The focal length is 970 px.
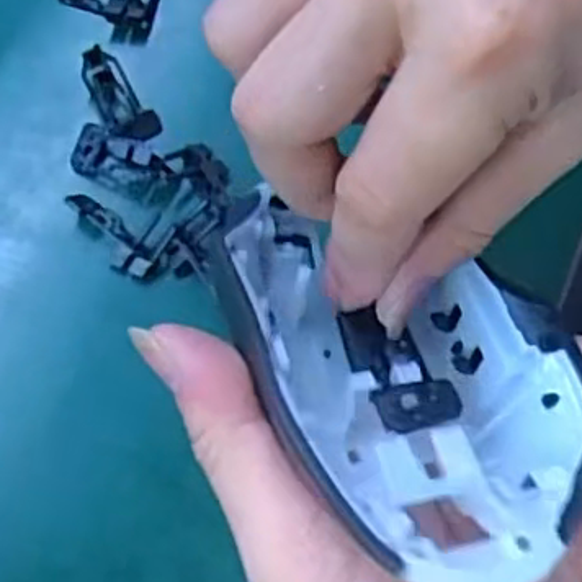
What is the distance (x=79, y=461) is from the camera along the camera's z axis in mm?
365

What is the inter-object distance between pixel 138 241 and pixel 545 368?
193 millimetres

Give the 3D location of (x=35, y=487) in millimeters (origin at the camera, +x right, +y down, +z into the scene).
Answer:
(-93, 70, 362)

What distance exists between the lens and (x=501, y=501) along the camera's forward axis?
0.229 meters

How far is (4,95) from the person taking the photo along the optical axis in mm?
399

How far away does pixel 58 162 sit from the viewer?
1.280ft

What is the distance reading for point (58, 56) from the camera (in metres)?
0.403

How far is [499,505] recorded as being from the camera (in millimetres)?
227

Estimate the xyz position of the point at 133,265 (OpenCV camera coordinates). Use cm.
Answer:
(-6.1, -1.0, 37.5)

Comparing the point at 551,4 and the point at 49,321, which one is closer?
the point at 551,4

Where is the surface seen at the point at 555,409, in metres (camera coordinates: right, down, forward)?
(0.061, 0.027, 0.233)

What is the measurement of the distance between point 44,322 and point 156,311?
43 mm

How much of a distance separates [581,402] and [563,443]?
11 millimetres

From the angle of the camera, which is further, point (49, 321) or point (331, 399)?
point (49, 321)

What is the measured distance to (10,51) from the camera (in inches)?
15.91

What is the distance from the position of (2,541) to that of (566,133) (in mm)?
247

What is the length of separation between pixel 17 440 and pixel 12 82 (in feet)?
0.483

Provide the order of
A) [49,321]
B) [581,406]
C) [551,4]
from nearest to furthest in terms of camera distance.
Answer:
[551,4] → [581,406] → [49,321]

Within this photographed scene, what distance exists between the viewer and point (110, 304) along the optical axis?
1.238 ft

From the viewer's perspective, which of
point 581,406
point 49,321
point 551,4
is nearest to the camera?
point 551,4

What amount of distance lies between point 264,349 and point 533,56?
9.0 centimetres

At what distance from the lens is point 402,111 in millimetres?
197
